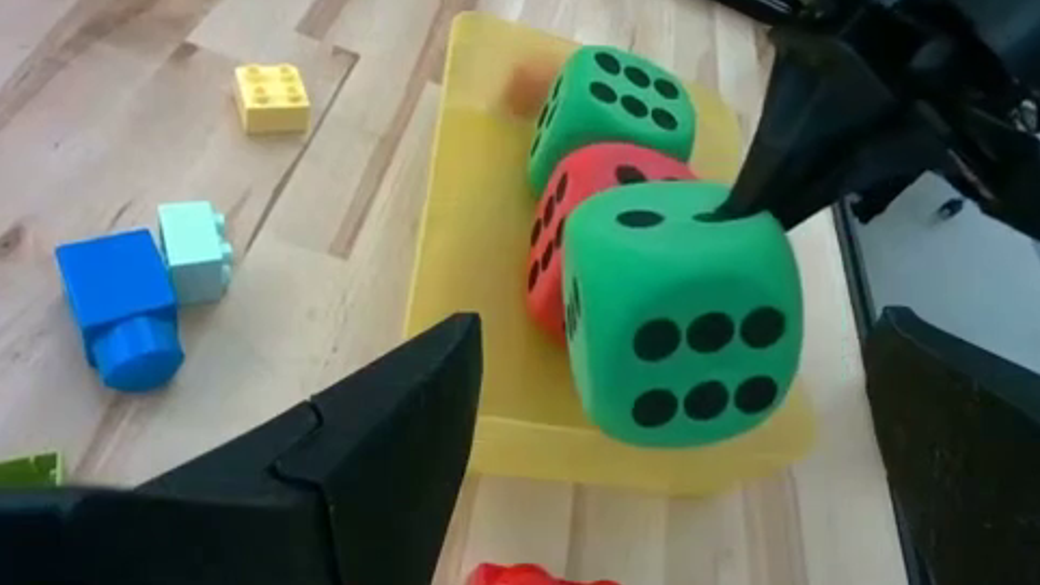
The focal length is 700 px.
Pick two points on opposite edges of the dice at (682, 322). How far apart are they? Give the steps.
Physical span ≈ 10.2 cm
Edges: (682, 182), (682, 445)
Span in pixels = 445 - 182 = 263 px
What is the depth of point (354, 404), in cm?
7.4
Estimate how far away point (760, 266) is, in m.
0.242
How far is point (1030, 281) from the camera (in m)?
2.336
